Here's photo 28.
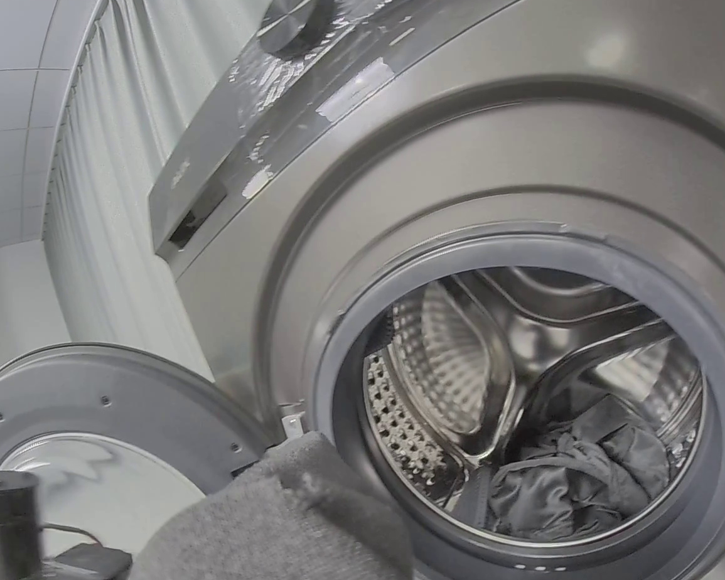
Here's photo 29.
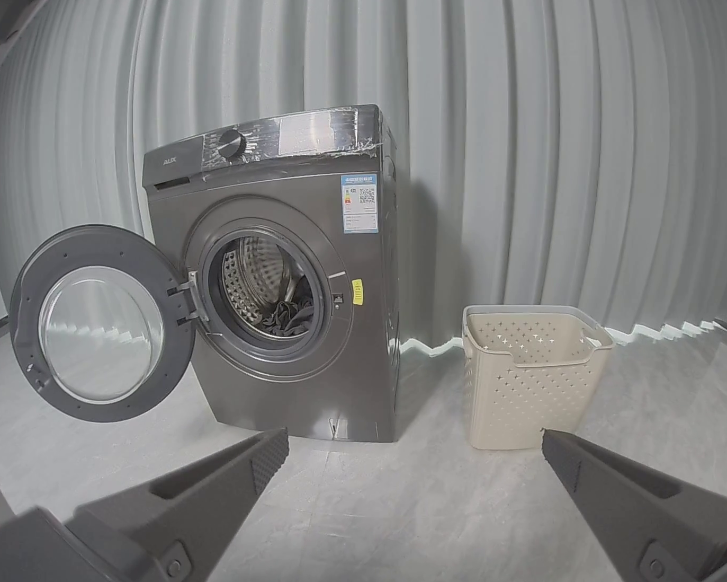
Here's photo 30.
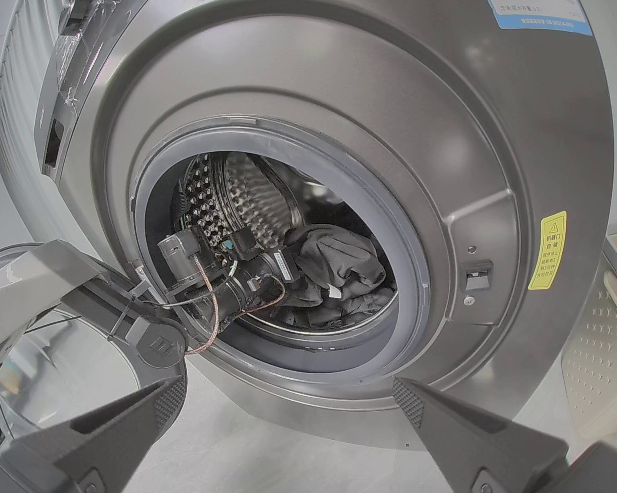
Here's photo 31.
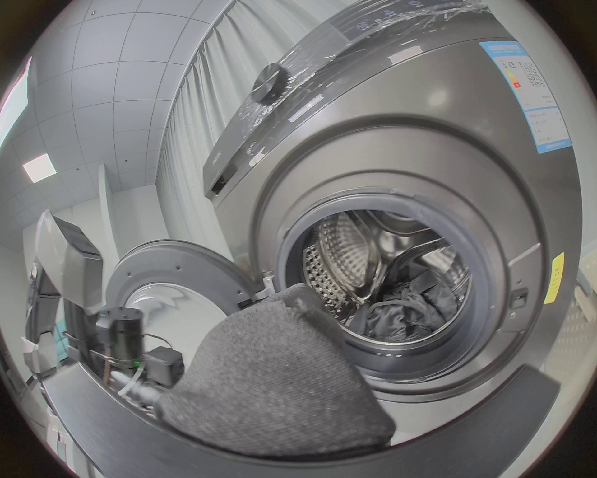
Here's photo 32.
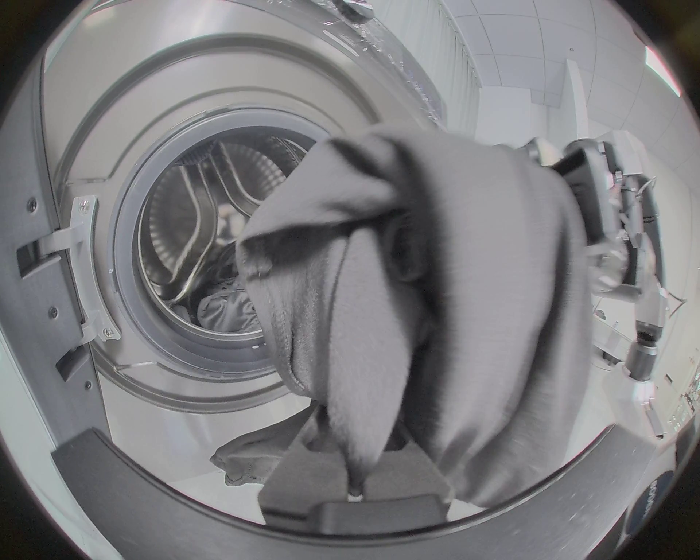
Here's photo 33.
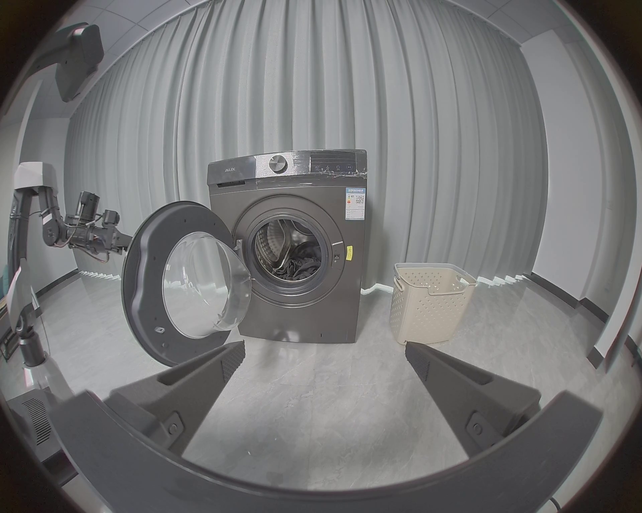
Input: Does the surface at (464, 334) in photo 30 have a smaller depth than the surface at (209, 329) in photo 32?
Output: yes
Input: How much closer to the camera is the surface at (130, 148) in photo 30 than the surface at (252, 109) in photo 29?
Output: 81.5 centimetres
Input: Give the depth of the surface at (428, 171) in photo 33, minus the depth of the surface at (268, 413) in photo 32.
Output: 71.1 centimetres
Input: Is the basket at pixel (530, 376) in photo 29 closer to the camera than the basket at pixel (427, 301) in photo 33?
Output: yes
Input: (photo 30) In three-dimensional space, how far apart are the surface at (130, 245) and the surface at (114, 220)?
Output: 4.0 centimetres
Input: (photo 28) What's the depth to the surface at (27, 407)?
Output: 19.8 centimetres
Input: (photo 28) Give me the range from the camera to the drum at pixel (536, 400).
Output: 43.6 centimetres
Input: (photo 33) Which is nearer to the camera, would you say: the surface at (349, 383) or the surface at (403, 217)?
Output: the surface at (349, 383)
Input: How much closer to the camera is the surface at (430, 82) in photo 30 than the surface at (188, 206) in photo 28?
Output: 19.7 centimetres
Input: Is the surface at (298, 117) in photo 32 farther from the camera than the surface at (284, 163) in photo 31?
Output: no
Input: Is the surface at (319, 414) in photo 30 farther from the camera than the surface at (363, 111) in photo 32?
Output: yes
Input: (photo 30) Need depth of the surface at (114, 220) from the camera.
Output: 22.9 centimetres
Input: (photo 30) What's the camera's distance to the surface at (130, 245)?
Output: 25.0 centimetres
